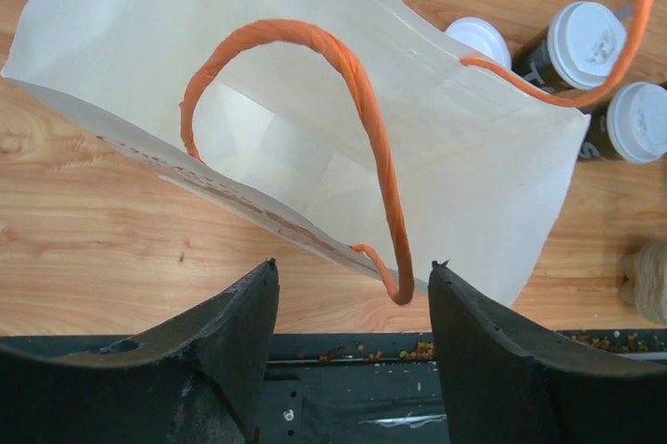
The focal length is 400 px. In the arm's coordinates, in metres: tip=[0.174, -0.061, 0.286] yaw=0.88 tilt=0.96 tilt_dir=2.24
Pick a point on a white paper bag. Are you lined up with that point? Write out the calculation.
White paper bag: pixel (493, 201)
Spot straight below the gripper: (275, 249)
Gap right in the picture: about 0.096 m
Gap up in the picture: about 0.034 m
Picture right, in the arm's axes = (cos(yaw), sin(yaw)) = (cos(0.88), sin(0.88)) = (0.637, 0.771)
Picture up, in the arm's axes = (-sin(yaw), cos(yaw)) = (-0.771, 0.637)
Move = gap right * picture right + gap up * picture up = 0.096 * (0.637, 0.771) + 0.034 * (-0.771, 0.637) = (0.035, 0.096) m
Target = tip + move = (0.174, -0.061) + (0.035, 0.096) = (0.209, 0.035) m
Length of the move = sqrt(0.035^2 + 0.096^2) = 0.102 m
Lined up (within 0.02 m)? 0.102 >= 0.02, so no
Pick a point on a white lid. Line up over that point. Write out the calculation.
White lid: pixel (472, 31)
Spot straight below the gripper: (275, 249)
Gap right in the picture: about 0.212 m
Gap up in the picture: about 0.249 m
Picture right, in the arm's axes = (cos(yaw), sin(yaw)) = (cos(0.88), sin(0.88)) = (0.637, 0.771)
Picture up, in the arm's axes = (-sin(yaw), cos(yaw)) = (-0.771, 0.637)
Move = gap right * picture right + gap up * picture up = 0.212 * (0.637, 0.771) + 0.249 * (-0.771, 0.637) = (-0.057, 0.322) m
Target = tip + move = (0.174, -0.061) + (-0.057, 0.322) = (0.117, 0.261) m
Length of the move = sqrt((-0.057)^2 + 0.322^2) = 0.327 m
Lined up already (within 0.02 m)? 0.327 >= 0.02, so no
